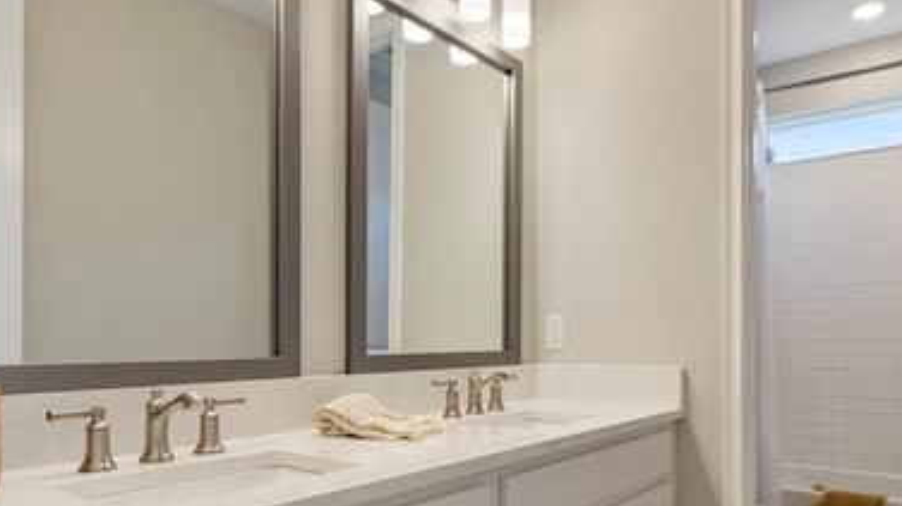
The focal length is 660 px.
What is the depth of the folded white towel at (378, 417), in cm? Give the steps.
Edge pixels: (314, 411), (442, 425)
True size ≈ 27.9 cm
Apparent size = sqrt((442 - 314)^2 + (425 - 411)^2) = 129 px
Depth = focal length * true size / apparent size = 660 * 27.9 / 129 = 142.7 cm
